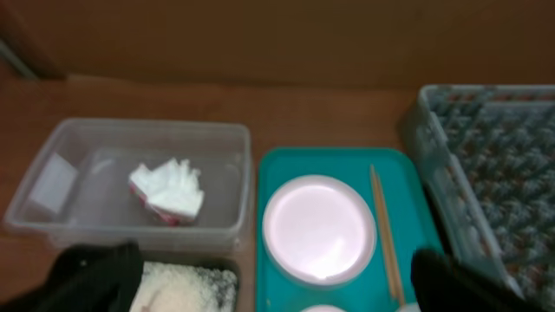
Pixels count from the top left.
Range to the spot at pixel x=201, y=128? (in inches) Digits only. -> 19
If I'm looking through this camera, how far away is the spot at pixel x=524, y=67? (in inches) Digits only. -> 25
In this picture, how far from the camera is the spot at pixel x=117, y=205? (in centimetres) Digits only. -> 48
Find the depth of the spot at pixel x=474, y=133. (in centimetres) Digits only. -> 58
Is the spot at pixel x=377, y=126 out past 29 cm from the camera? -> yes
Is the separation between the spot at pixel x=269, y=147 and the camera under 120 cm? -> yes
